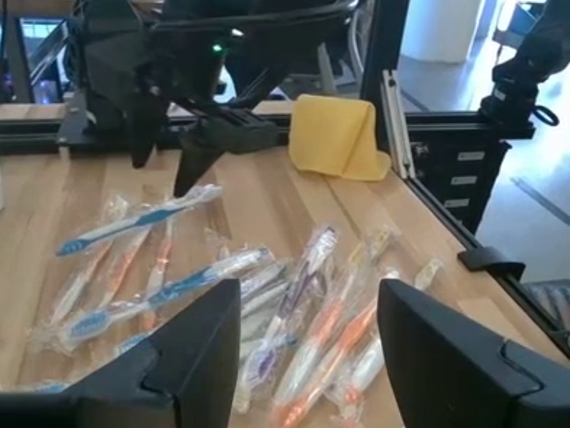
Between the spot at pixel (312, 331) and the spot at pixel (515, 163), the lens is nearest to the spot at pixel (312, 331).
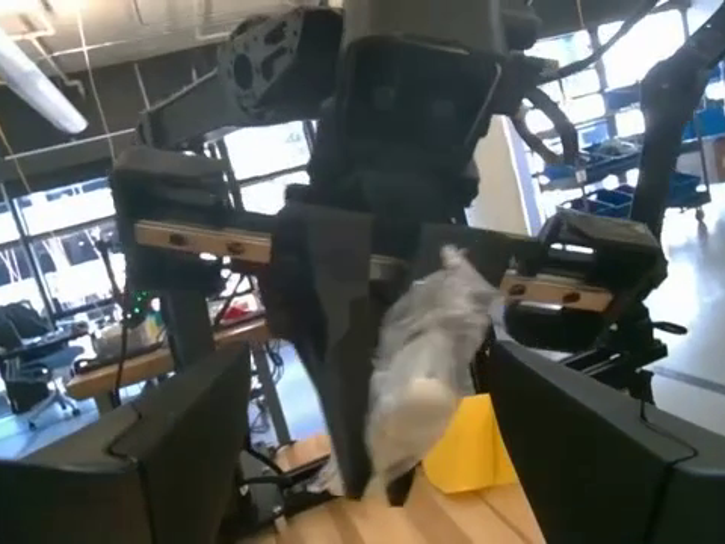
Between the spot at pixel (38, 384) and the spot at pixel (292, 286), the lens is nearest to the spot at pixel (292, 286).
